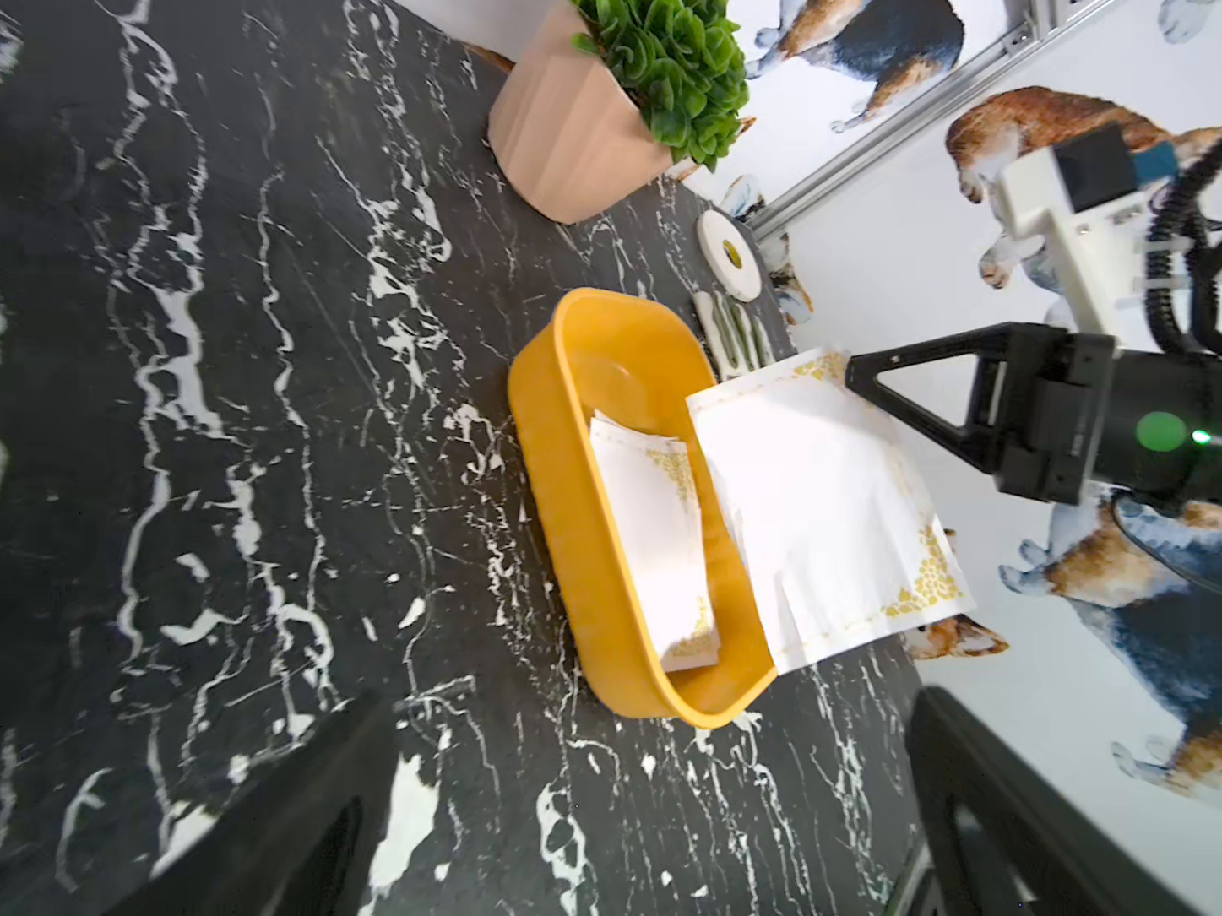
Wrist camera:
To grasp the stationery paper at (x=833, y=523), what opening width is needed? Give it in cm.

Just about 9.7 centimeters.

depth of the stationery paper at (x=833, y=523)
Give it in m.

0.287 meters or so.

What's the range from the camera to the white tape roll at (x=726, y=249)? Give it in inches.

28.8 inches or so.

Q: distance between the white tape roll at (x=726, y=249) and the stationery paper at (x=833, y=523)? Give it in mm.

~506 millimeters

